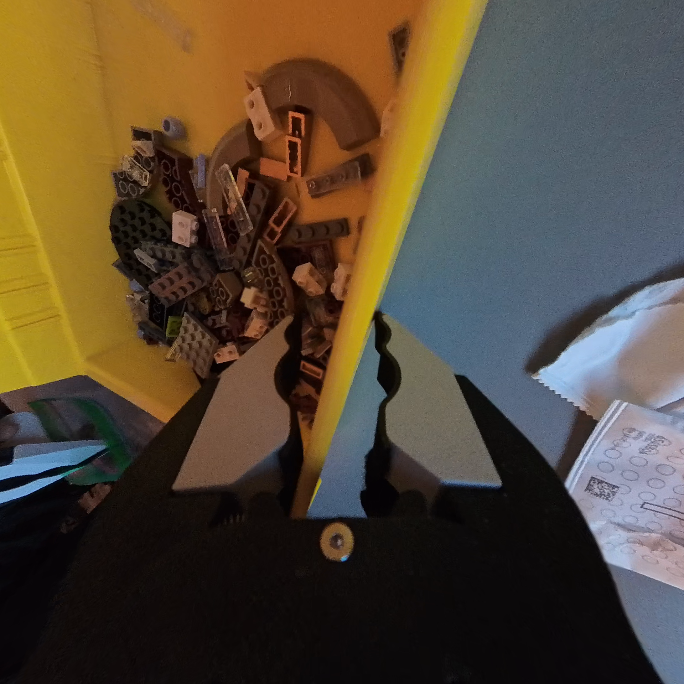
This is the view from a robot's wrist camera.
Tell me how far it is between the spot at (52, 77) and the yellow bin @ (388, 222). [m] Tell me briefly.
About 0.197 meters apart.

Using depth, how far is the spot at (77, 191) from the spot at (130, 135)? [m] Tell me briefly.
I'd say 0.045 meters.

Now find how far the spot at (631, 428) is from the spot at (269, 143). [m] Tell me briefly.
Best guess: 0.206 meters.

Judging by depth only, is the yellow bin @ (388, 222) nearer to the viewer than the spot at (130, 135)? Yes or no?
Yes.

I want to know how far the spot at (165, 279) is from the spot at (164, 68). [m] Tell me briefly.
Close to 0.103 meters.

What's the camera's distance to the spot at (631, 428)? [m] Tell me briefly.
0.123 meters from the camera.

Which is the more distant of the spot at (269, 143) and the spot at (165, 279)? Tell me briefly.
The spot at (165, 279) is deeper.

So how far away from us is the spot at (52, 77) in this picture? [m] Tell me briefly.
Roughly 0.143 meters.

